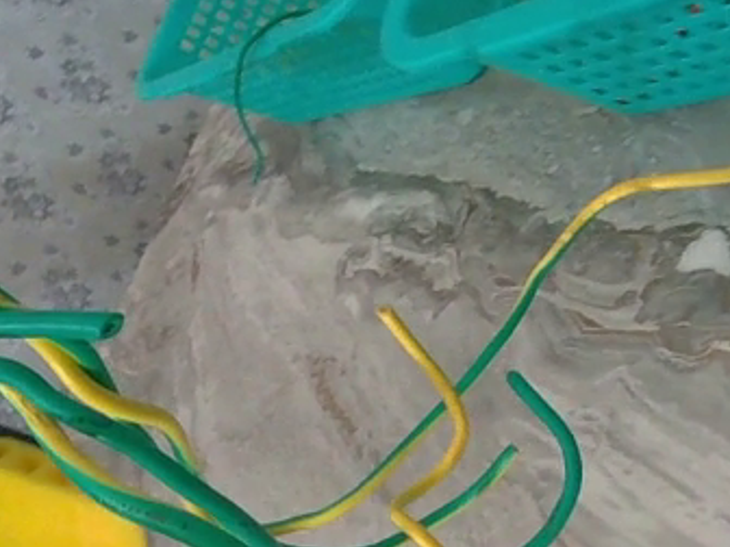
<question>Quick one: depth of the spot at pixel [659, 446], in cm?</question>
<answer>Around 28.5 cm.</answer>
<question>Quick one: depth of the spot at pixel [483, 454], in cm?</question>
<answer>Around 34.1 cm.</answer>
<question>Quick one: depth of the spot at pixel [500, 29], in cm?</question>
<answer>Around 26.9 cm.</answer>
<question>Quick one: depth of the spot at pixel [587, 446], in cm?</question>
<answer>Around 30.7 cm.</answer>
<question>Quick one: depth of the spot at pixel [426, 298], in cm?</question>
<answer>Around 41.2 cm.</answer>
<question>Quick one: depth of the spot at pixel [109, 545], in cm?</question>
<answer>Around 23.3 cm.</answer>
